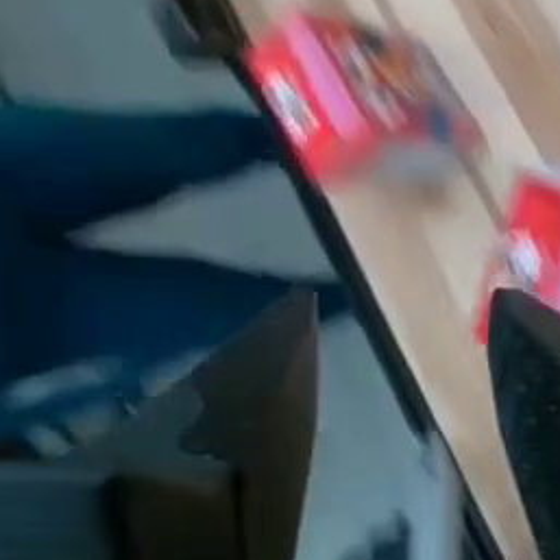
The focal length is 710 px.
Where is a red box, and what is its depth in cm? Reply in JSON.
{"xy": [378, 120], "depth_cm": 31.1}
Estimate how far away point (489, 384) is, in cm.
41.1
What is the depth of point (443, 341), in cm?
42.7
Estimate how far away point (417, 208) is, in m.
0.431
